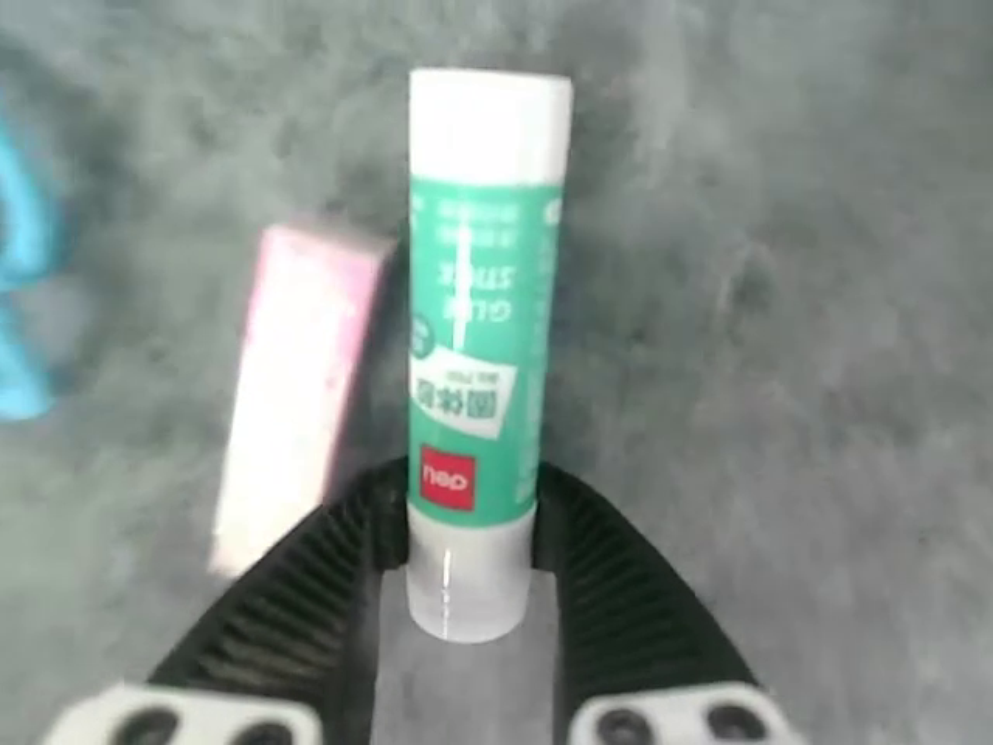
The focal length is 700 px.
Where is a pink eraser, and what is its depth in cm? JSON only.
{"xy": [295, 388], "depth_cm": 10.9}
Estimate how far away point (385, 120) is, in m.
0.107
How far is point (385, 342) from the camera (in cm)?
12.1
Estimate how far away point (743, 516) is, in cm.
13.6
